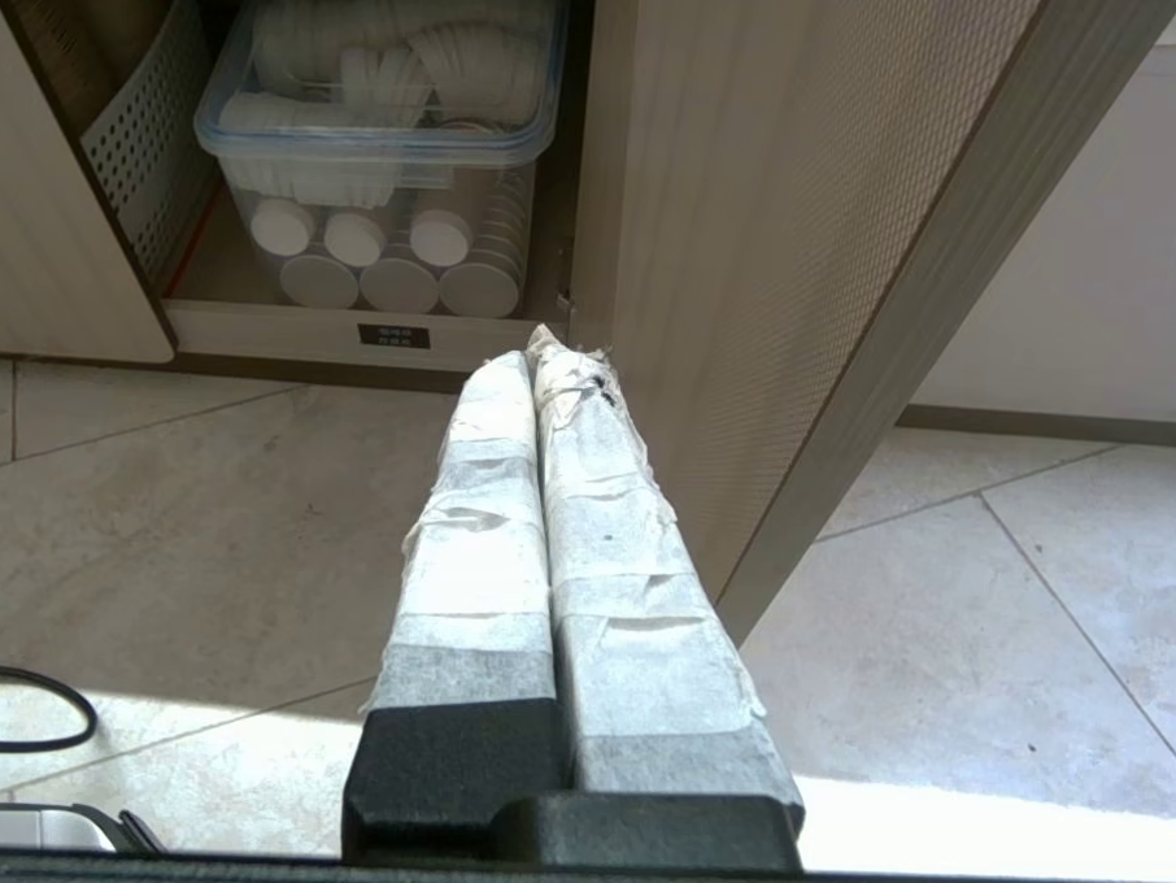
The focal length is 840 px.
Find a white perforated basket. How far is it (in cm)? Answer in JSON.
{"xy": [152, 166], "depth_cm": 85.0}
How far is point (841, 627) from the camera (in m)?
0.754
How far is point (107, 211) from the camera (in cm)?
71.4
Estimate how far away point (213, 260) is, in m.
0.921
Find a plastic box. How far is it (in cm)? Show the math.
Location: (377, 108)
Edges: (197, 113), (552, 135)
Apparent size = √((552 − 197)² + (135 − 113)²) = 356 px
Actual size ≈ 30.4 cm
Depth = focal length × actual size / apparent size = 840 × 30.4 / 356 = 71.7 cm
